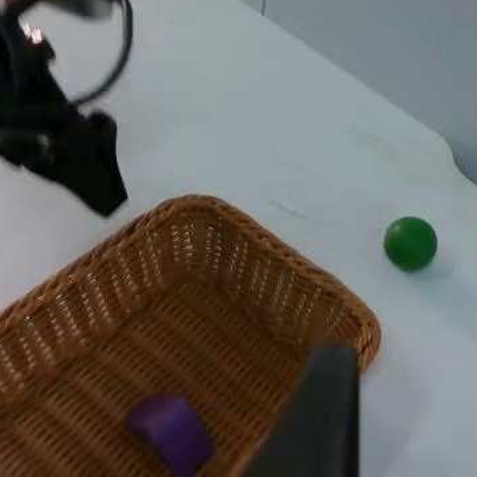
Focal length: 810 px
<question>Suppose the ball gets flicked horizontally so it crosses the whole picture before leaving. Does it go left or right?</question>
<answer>left</answer>
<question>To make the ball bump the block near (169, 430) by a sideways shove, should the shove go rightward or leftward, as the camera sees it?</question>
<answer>leftward</answer>
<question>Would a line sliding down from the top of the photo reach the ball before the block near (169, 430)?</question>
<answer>yes</answer>
